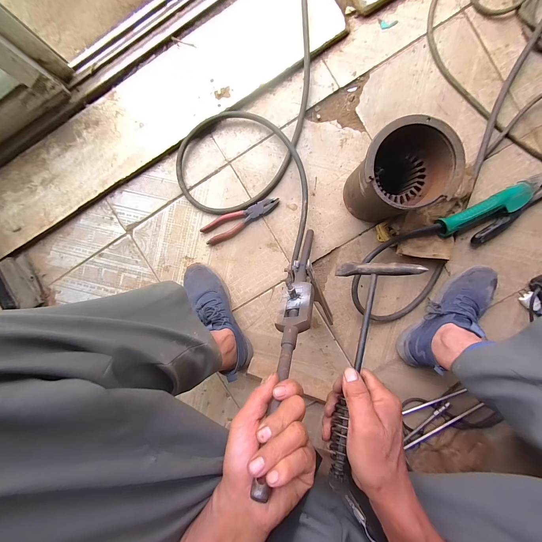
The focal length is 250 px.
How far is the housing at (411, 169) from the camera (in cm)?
46.4
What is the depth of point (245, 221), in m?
0.57
